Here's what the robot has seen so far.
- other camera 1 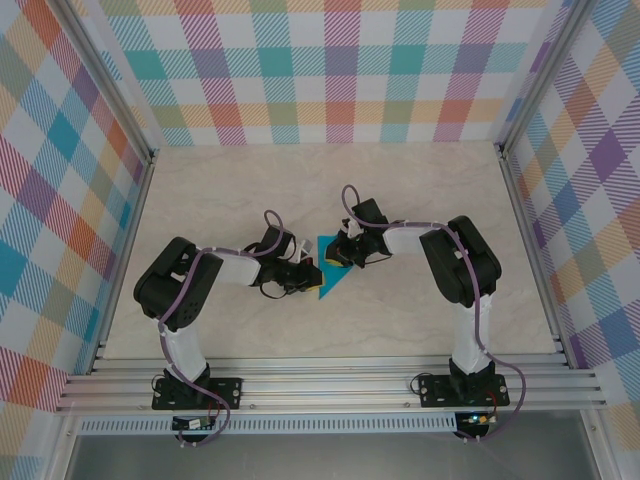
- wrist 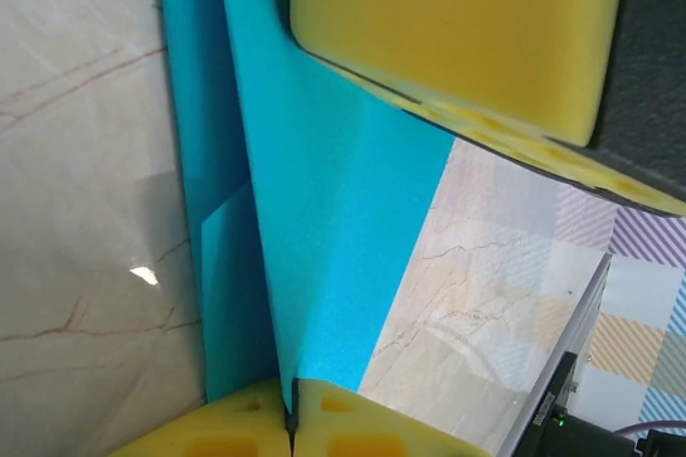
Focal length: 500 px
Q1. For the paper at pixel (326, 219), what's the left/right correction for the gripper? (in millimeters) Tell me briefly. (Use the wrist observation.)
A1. Roughly 6 mm to the right.

